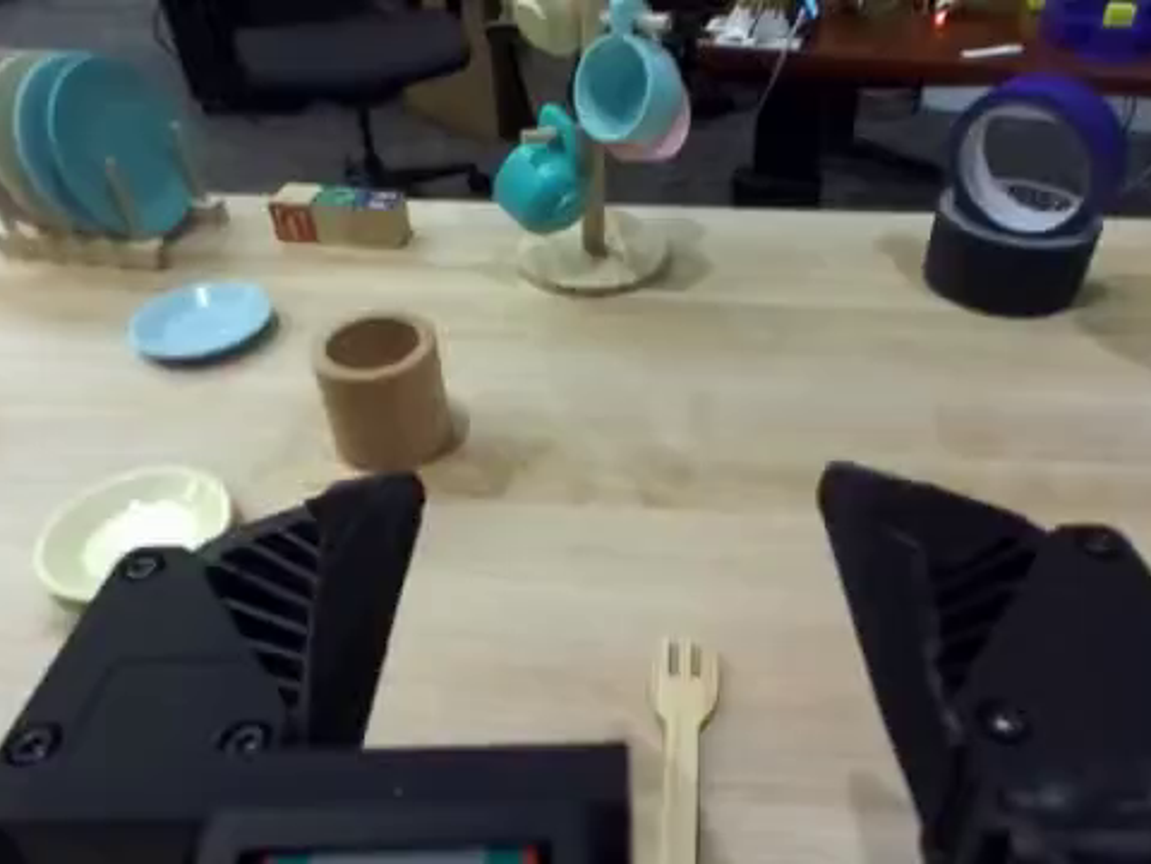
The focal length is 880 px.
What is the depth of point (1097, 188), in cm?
48.5
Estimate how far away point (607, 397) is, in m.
0.469
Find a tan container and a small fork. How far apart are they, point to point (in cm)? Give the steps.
Tan container: at (382, 390), depth: about 39.3 cm
Small fork: at (677, 723), depth: about 31.3 cm
Gap across the image: about 17.5 cm
Depth gap = 39.3 - 31.3 = 8.0 cm
Total distance = sqrt(gap across the image^2 + depth gap^2) = sqrt(17.5^2 + 8.0^2) = 19.2 cm
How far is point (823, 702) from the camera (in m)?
0.324
